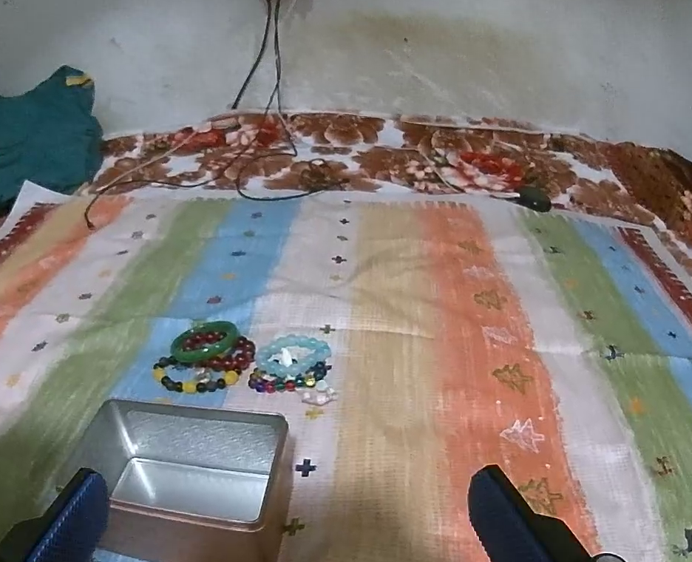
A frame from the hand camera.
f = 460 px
what is distance of the surface at (521, 87) to the camera
Reply in plain English.
Looks like 1.003m.
Is the surface at (256, 73) farther from the camera than the surface at (449, 398)?
Yes
Guess how far the surface at (259, 385) is from the lens. Reply in plain English.
The depth is 0.400m.
How far from the camera would you say the surface at (515, 442) is? Reply in plain English.
Looks like 0.351m.
